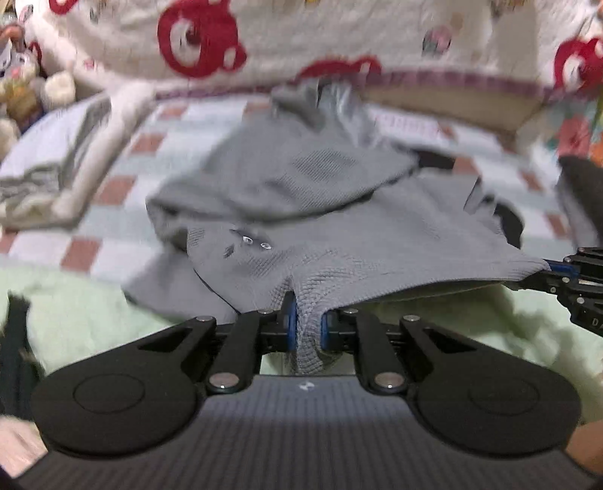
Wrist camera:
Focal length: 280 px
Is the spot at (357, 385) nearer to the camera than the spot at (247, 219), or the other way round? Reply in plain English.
Between the spot at (357, 385) and the spot at (247, 219), the nearer to the camera turns out to be the spot at (357, 385).
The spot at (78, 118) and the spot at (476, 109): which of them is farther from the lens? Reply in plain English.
When the spot at (78, 118) and the spot at (476, 109) are compared by camera distance, the farther is the spot at (476, 109).
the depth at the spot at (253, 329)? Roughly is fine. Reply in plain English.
The distance from the camera to the spot at (253, 329) is 3 inches.
